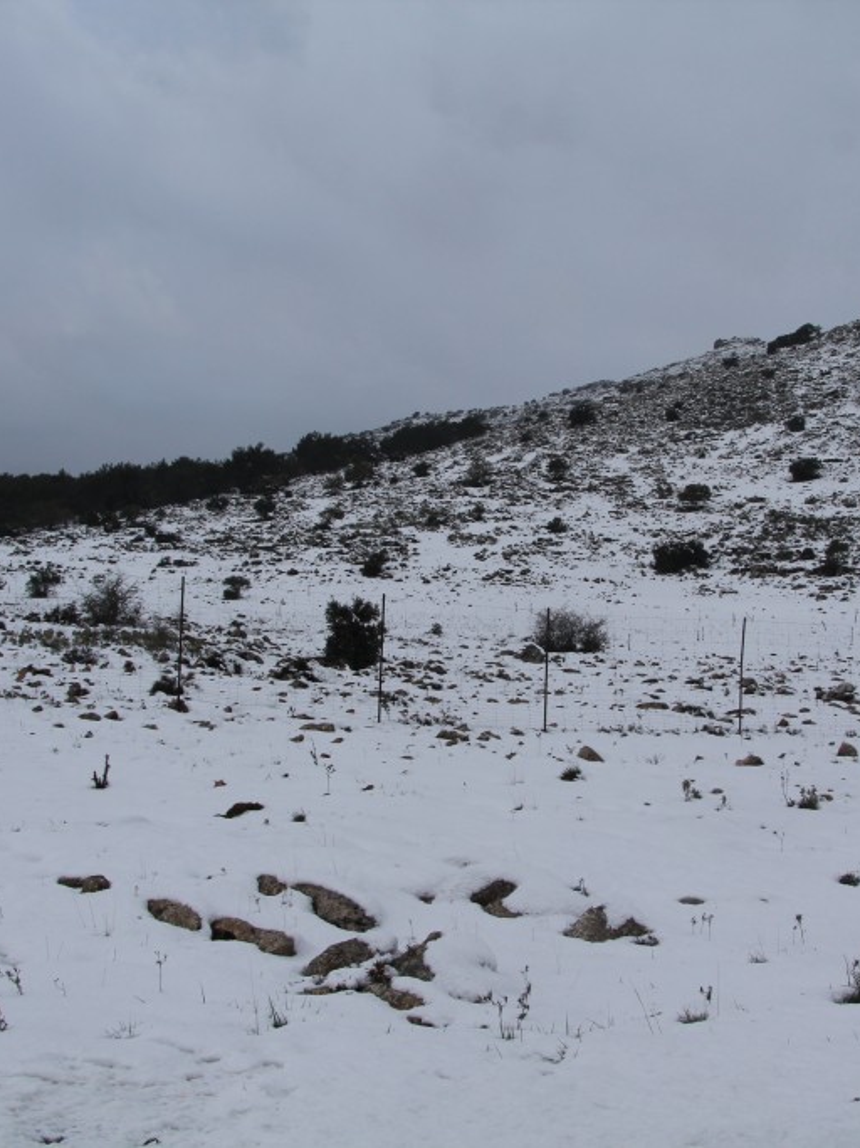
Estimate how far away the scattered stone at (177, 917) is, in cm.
607.0
